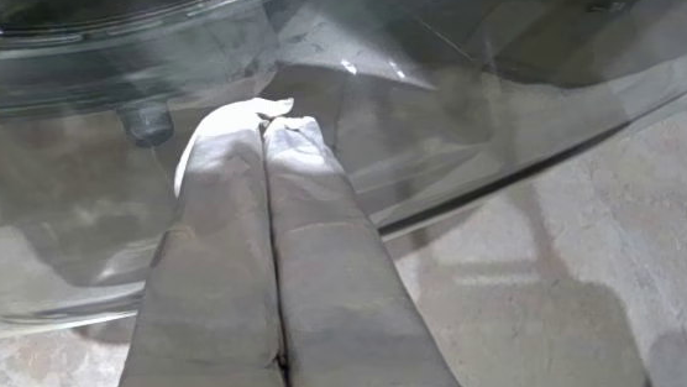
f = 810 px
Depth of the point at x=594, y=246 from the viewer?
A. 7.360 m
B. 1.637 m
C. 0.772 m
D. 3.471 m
C

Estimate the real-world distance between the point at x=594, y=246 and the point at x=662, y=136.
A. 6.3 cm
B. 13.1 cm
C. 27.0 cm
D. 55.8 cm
B

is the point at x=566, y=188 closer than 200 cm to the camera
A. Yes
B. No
A

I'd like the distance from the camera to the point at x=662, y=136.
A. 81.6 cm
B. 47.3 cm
A

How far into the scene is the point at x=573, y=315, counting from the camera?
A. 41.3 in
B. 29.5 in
B

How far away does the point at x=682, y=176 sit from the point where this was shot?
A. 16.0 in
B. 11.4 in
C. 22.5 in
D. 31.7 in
D

